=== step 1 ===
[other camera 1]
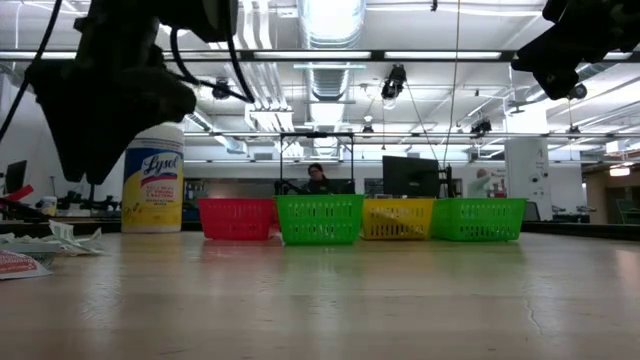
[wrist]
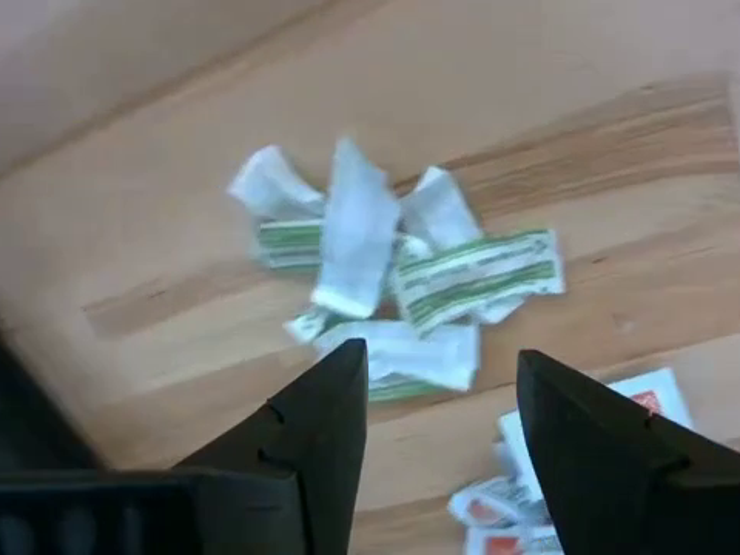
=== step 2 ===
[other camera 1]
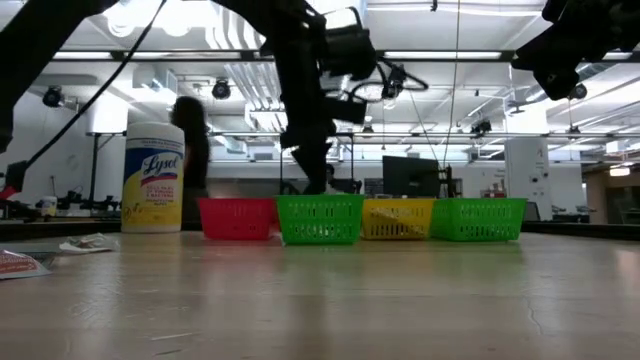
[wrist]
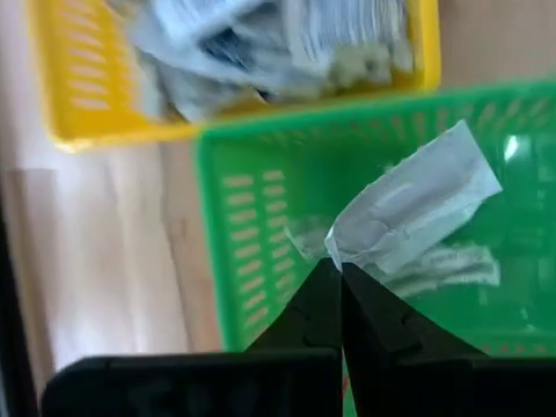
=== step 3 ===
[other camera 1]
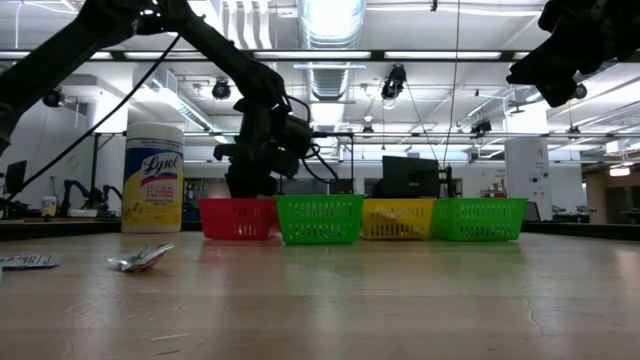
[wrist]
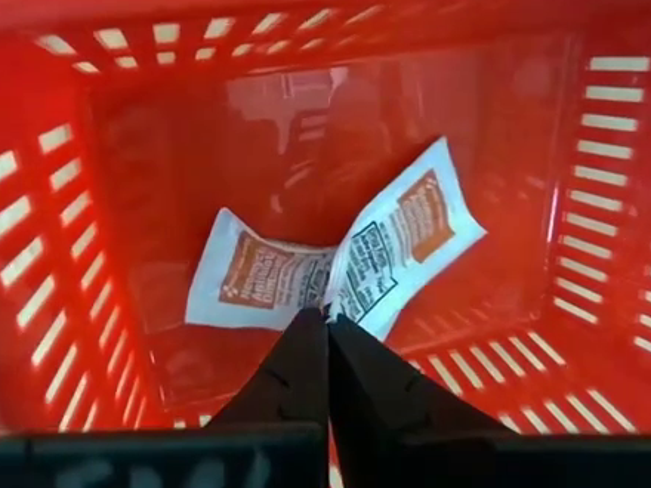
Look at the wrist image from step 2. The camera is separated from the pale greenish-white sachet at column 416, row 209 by ten centimetres.
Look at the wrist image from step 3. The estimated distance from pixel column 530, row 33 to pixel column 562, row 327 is nine centimetres.
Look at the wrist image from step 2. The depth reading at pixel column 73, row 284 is twenty-five centimetres.
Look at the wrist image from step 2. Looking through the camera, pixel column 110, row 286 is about twenty-four centimetres away.
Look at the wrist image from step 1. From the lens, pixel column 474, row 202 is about sixteen centimetres away.
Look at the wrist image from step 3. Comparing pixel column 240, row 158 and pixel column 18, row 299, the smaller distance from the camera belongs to pixel column 18, row 299.
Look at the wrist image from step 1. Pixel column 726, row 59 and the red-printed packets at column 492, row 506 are seventeen centimetres apart.
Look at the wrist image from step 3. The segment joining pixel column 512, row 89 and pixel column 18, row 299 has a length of twelve centimetres.
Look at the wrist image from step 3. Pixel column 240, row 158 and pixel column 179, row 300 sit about four centimetres from each other.
